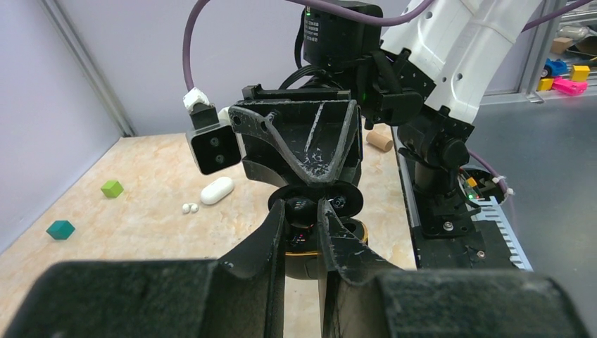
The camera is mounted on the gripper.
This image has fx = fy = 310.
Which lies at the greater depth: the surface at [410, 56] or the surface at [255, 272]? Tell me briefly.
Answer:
I'd go with the surface at [410, 56].
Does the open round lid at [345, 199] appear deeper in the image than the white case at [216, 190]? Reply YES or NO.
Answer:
NO.
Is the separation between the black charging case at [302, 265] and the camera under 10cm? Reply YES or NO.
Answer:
NO.
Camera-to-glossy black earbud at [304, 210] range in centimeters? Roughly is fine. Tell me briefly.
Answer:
I'd say 14cm.
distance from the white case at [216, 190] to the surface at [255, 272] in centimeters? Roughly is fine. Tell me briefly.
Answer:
Approximately 51cm.
